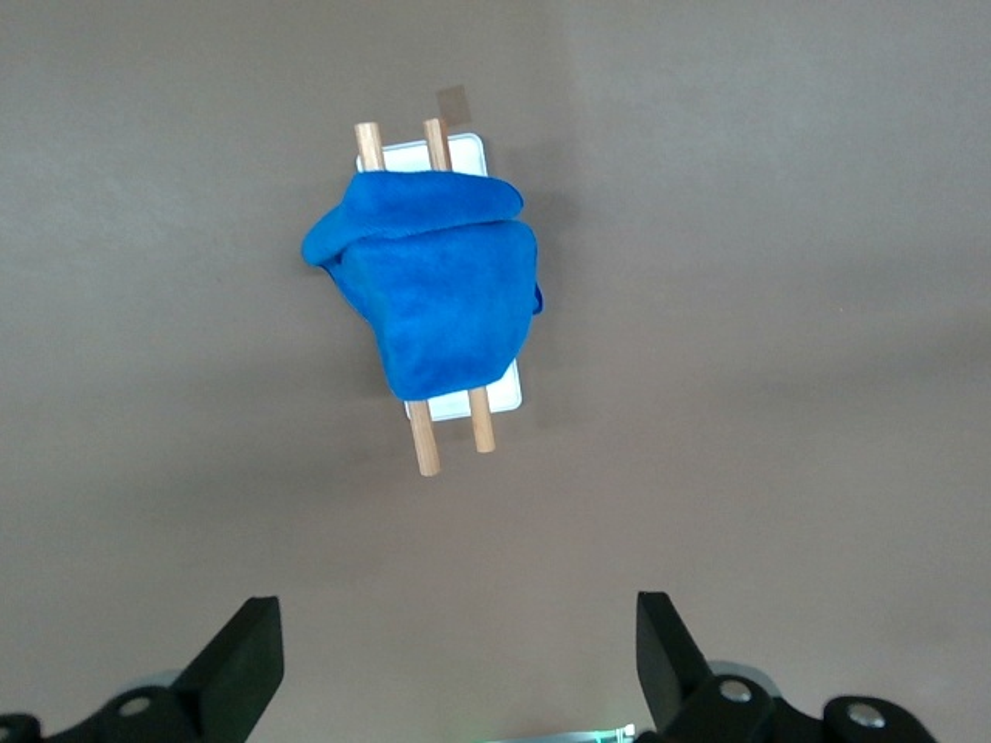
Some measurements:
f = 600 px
> Vertically, in the tool's frame, how far is it from the tool tip's line to the towel at <442, 287> in meters?
Target offset 0.102 m up.
> how much to nudge the hand left or right for the rack at <423, 438>
Give it in meters.
0.045 m to the left, more or less.
> How far in front of the end effector tip, along its axis, is the towel at <442, 287> in meters?
About 0.247 m.
> i need the depth for the rack at <423, 438>
Give it in meters.
Close to 0.428 m.
> The towel at <442, 287>: left or right of the hand?
Left, I think.
